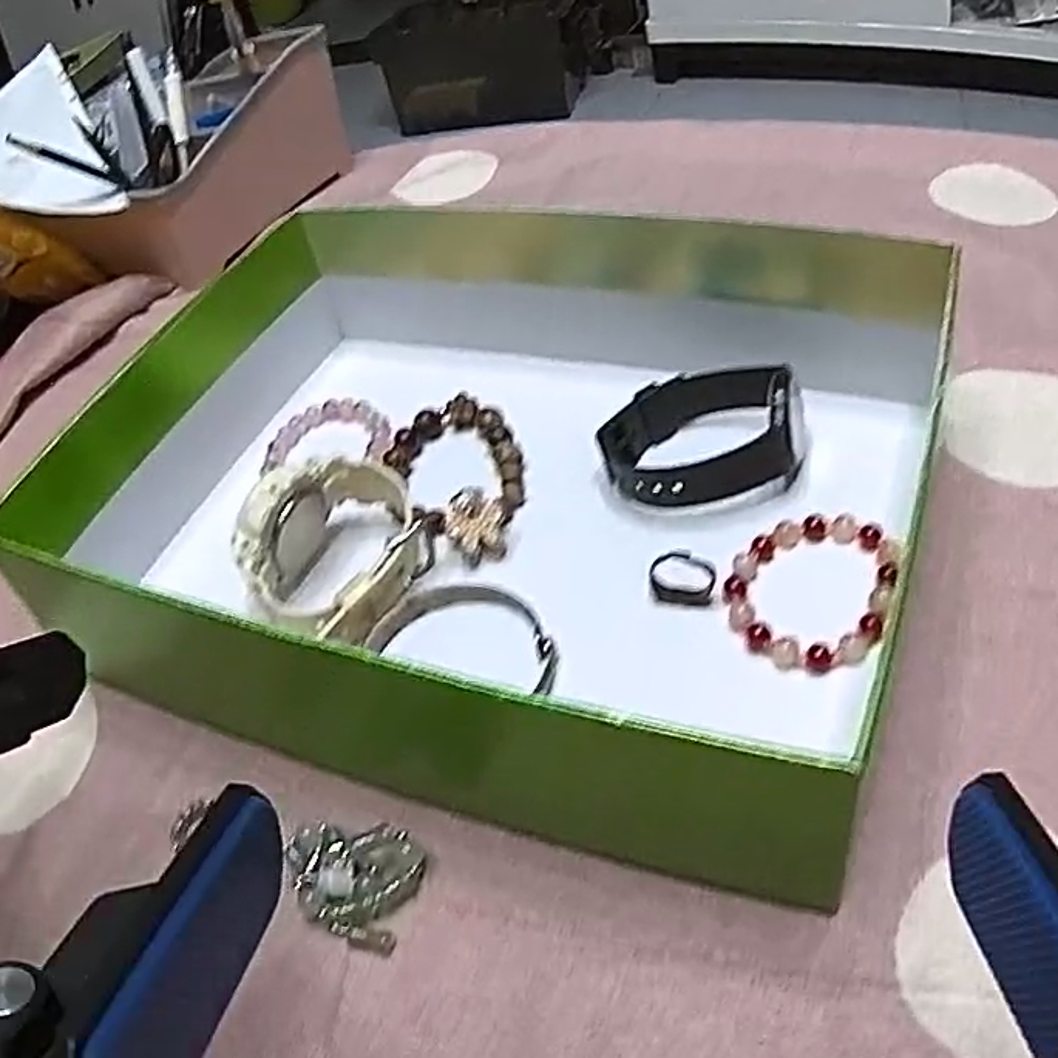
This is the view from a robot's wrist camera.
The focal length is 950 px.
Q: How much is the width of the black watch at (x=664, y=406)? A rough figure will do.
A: 7cm
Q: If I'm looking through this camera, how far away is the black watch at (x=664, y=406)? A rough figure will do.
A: 35cm
